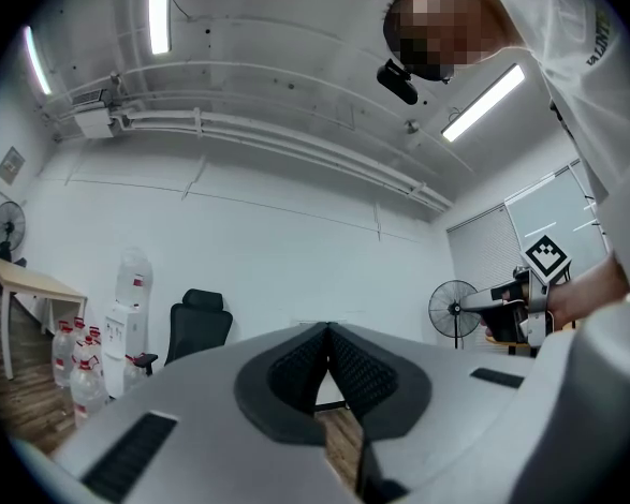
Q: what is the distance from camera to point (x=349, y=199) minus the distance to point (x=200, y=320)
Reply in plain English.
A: Seen from the camera, point (x=349, y=199) lies further off than point (x=200, y=320) by about 104 cm.
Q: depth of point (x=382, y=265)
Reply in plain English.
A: The z-distance from the camera to point (x=382, y=265) is 202 cm.
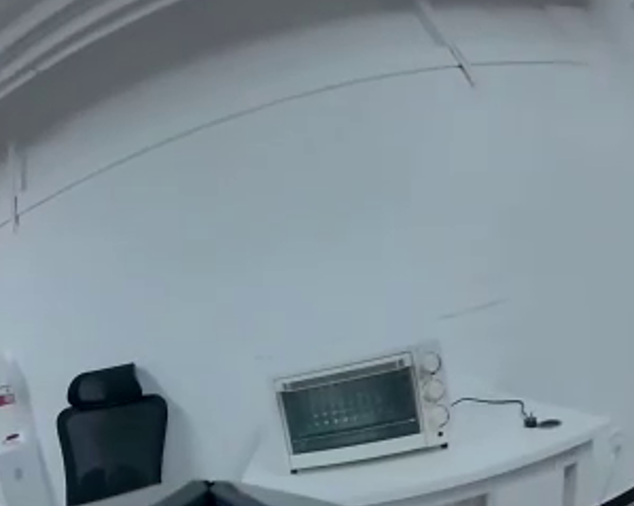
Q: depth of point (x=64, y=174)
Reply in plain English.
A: The z-distance from the camera to point (x=64, y=174) is 140 cm.
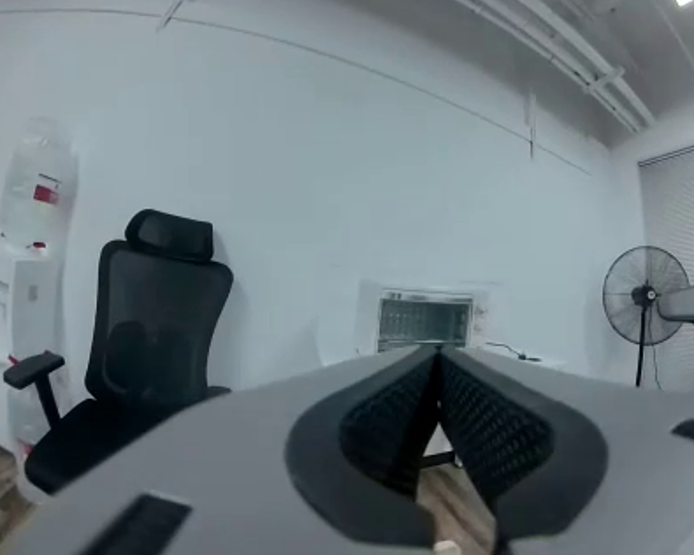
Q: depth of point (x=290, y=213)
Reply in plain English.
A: The z-distance from the camera to point (x=290, y=213) is 118 cm.
